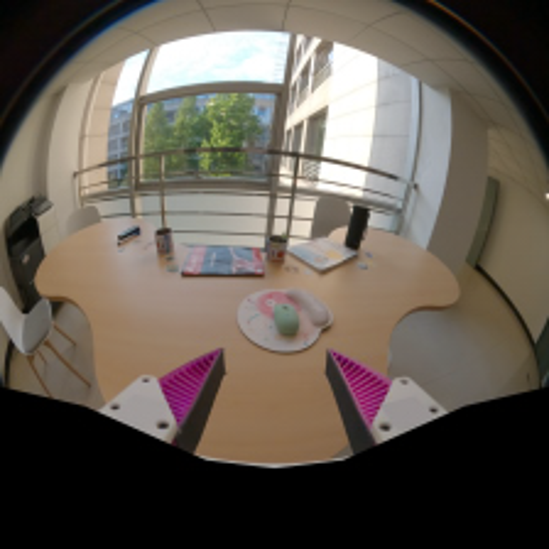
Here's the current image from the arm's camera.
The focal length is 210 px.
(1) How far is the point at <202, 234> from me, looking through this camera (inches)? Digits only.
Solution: 85.2
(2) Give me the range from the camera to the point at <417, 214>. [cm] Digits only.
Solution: 190.6
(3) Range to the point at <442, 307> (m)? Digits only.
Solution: 0.659
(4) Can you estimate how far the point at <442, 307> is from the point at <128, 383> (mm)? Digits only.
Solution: 1040
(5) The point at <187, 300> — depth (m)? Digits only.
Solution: 0.561
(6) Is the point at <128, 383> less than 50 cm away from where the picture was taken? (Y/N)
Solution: Y
